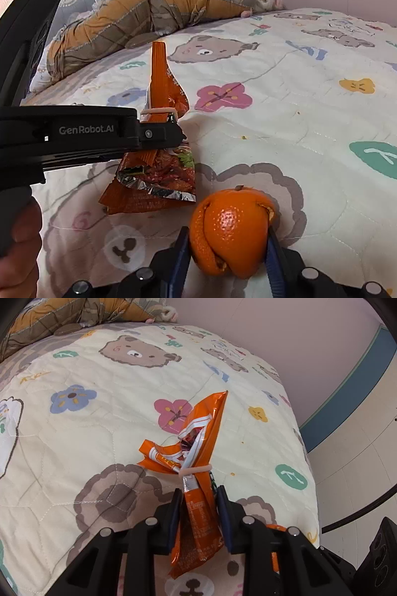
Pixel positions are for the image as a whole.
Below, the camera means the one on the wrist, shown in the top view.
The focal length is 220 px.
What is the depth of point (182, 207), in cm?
16.5
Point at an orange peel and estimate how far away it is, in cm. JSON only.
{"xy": [229, 232], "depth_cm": 10.0}
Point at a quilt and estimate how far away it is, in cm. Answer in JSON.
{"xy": [352, 114], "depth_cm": 21.8}
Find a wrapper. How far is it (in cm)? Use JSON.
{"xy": [161, 173], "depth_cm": 14.4}
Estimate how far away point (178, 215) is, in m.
0.16
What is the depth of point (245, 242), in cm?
10.0
